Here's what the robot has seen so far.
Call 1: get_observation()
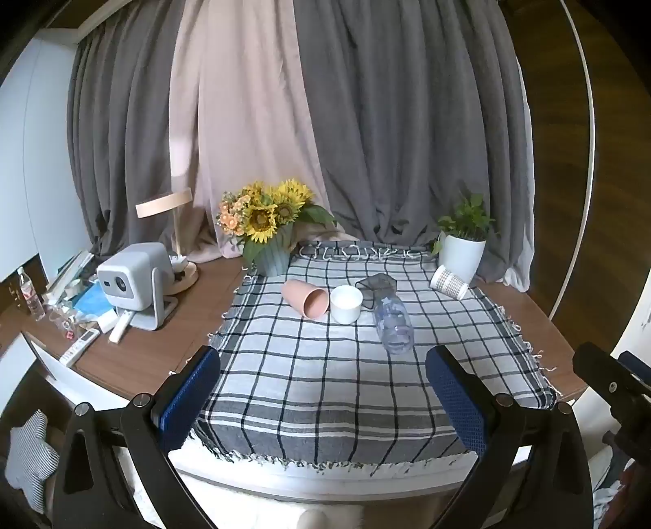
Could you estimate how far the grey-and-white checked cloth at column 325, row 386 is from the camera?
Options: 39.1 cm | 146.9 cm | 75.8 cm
39.1 cm
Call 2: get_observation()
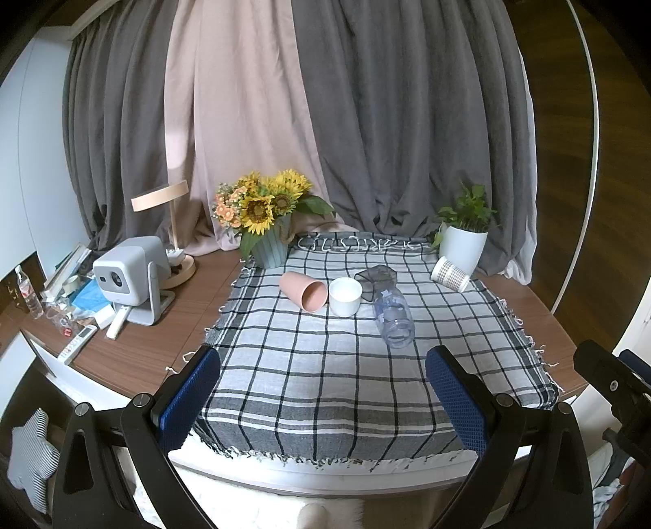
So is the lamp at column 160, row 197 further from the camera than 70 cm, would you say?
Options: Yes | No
No
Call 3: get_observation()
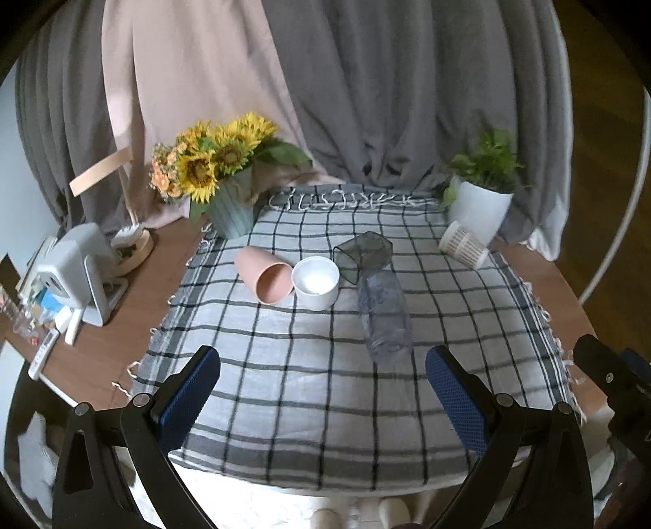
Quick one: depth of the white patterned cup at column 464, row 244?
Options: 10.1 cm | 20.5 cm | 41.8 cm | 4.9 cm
41.8 cm
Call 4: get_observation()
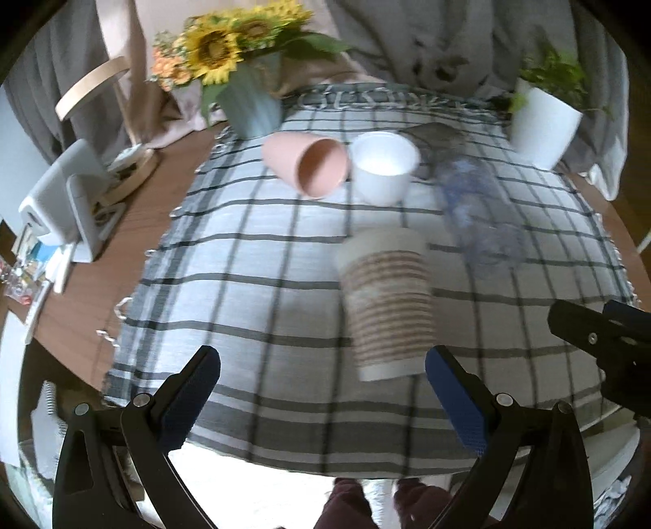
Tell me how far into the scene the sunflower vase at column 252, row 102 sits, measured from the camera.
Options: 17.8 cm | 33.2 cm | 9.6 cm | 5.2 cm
33.2 cm
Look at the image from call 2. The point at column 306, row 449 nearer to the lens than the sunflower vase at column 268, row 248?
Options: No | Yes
Yes
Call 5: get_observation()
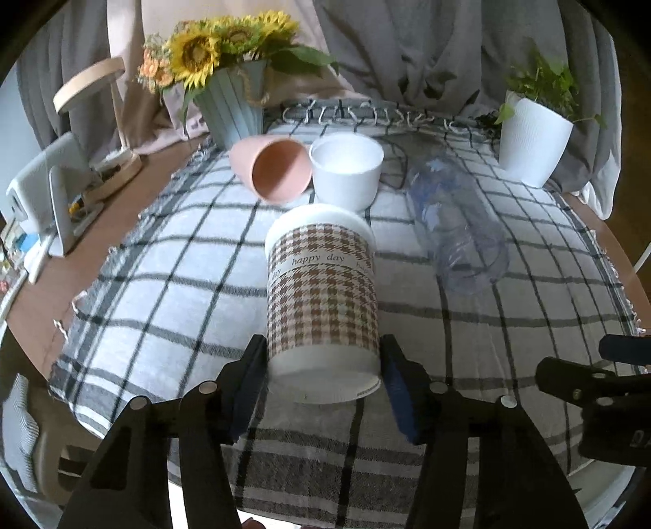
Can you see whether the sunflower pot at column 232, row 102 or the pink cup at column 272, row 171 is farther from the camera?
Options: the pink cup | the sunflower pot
the sunflower pot
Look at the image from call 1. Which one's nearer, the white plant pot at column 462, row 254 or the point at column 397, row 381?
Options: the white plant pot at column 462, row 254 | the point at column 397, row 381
the point at column 397, row 381
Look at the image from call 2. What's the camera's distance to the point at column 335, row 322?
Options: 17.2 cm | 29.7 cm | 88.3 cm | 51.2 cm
51.2 cm
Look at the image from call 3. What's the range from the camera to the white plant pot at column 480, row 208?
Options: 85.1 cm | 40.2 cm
40.2 cm
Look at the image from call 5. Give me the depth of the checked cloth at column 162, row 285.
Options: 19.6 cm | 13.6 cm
19.6 cm
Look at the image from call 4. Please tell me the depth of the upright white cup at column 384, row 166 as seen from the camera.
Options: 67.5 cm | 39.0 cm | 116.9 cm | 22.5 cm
22.5 cm
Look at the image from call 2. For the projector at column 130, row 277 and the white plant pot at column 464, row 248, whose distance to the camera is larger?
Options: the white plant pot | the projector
the white plant pot
